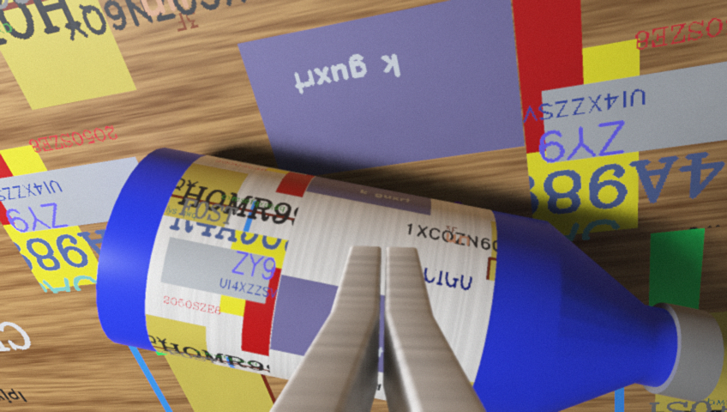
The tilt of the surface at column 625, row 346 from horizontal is 45 degrees.
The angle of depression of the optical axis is 58 degrees.
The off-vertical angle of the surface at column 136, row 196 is 30 degrees.
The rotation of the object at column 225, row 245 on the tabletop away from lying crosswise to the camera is 8 degrees.
